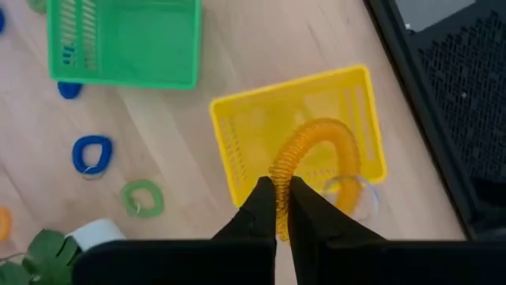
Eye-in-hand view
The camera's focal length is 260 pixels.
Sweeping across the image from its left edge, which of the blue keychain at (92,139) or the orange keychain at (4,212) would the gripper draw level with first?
the orange keychain

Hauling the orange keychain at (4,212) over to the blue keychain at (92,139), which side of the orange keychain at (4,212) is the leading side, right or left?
right

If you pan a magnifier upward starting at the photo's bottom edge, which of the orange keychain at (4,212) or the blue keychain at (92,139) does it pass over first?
the orange keychain

